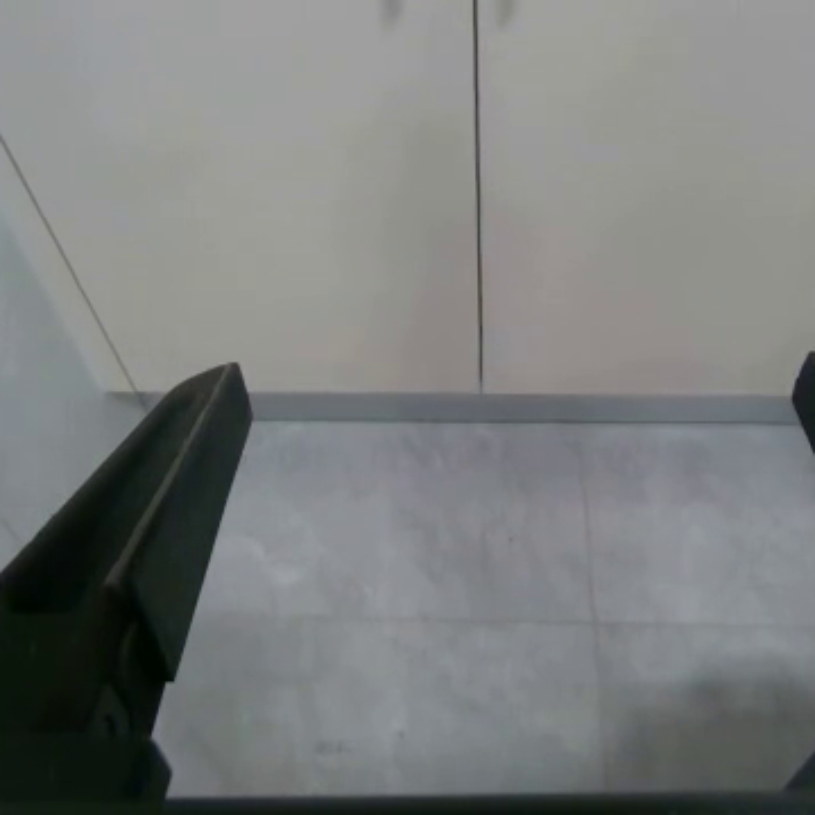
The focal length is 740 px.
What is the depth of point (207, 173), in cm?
67.2
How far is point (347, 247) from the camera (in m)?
0.74
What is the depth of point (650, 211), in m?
0.70
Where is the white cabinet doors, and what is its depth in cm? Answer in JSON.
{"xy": [315, 184], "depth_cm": 68.1}
